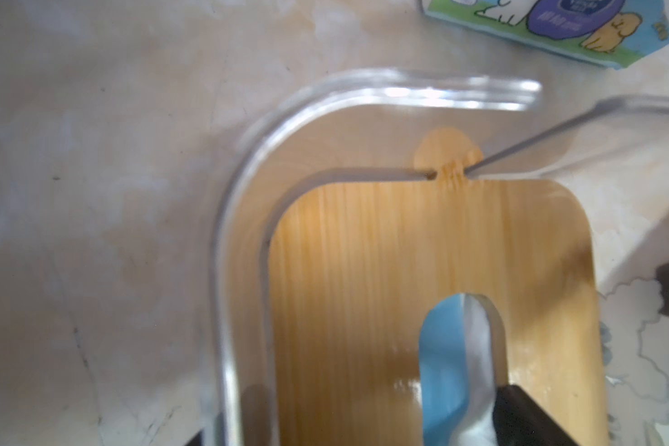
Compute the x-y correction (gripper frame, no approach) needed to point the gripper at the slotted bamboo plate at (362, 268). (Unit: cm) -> 0.5 centimetres left, 4.0 centimetres up.
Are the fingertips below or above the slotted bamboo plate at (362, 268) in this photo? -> Below.
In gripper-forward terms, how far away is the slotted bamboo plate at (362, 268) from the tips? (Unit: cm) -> 1.1 centimetres forward.
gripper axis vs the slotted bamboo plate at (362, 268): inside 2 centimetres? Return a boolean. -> False
